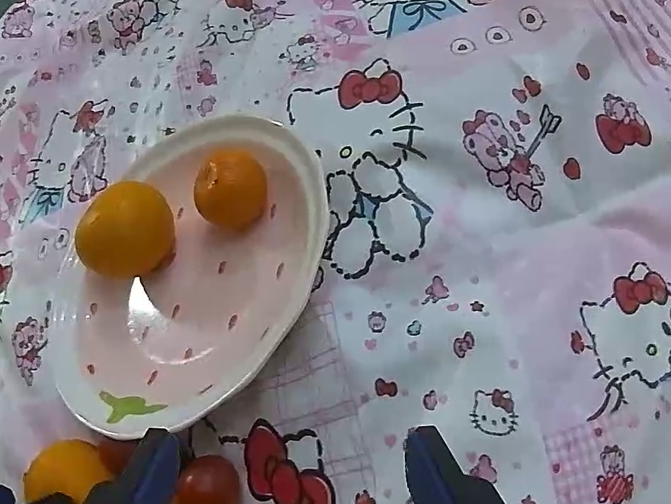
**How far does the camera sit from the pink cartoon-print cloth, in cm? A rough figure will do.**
17 cm

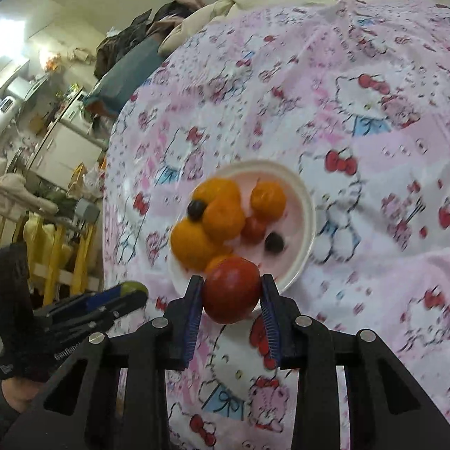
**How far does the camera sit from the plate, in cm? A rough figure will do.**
22 cm

